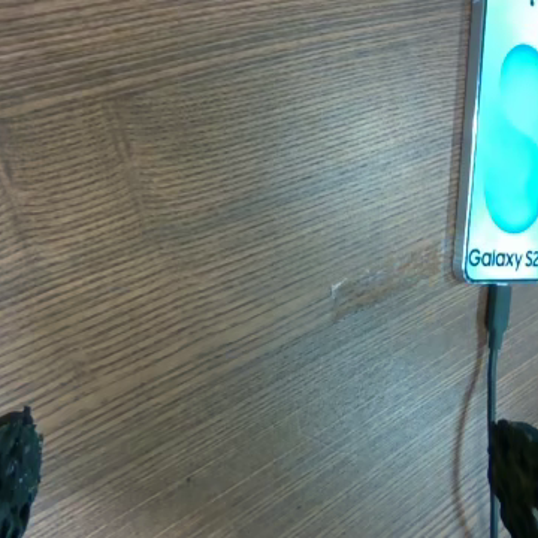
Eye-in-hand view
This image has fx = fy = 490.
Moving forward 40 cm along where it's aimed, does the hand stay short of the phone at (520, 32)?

no

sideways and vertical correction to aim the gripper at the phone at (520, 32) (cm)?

right 12.0, up 7.4

